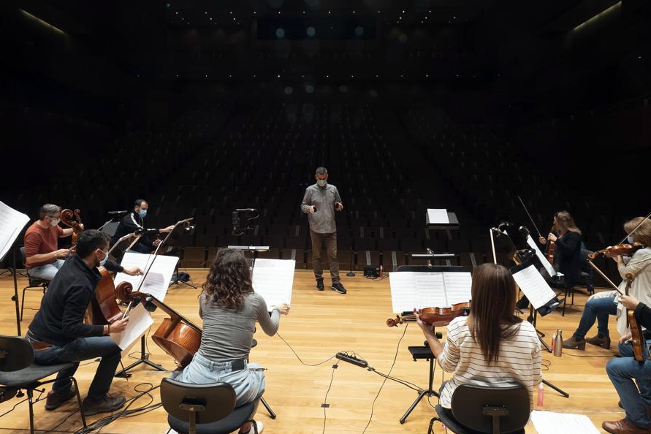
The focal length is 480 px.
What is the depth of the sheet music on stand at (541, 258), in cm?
467.6
